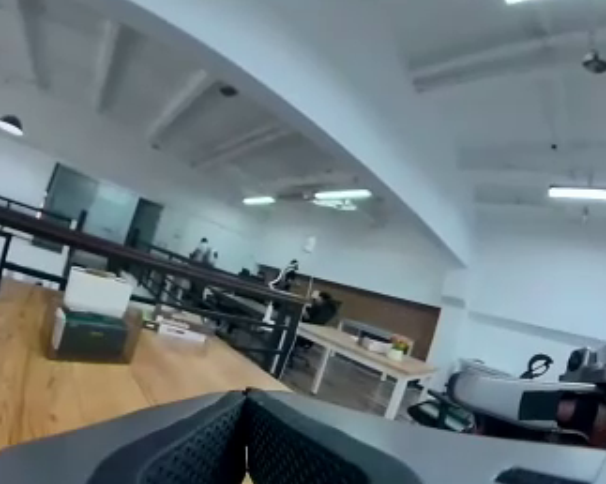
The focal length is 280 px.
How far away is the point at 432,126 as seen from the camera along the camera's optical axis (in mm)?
3323

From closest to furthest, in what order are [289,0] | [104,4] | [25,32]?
[104,4] → [289,0] → [25,32]

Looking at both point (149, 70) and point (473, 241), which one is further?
point (473, 241)

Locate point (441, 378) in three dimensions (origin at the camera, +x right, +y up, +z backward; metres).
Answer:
(2.342, -2.173, -4.359)

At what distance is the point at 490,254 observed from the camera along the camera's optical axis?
4.533m

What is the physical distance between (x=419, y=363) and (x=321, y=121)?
2114 millimetres

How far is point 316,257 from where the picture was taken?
6.232 metres

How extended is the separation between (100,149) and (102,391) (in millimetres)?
6555

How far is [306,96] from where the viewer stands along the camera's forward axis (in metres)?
1.866

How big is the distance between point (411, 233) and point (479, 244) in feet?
3.983

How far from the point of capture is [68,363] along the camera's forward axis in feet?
1.452

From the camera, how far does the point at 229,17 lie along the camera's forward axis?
1.424m

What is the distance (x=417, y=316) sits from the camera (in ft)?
16.489

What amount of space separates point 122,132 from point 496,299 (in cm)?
790.4

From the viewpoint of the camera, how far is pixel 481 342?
421.4 centimetres

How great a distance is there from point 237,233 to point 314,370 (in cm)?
398.7

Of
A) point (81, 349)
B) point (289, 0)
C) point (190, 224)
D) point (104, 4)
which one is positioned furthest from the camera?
point (190, 224)

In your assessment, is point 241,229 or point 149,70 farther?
point 241,229

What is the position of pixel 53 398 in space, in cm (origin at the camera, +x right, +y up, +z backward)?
(-39.9, -26.6, -31.8)

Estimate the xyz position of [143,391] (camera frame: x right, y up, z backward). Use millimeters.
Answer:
(-322, -318, -490)

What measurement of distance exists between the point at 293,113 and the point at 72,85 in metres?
5.281

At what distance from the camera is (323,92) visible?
199.8cm

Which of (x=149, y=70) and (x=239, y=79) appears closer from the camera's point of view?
(x=239, y=79)
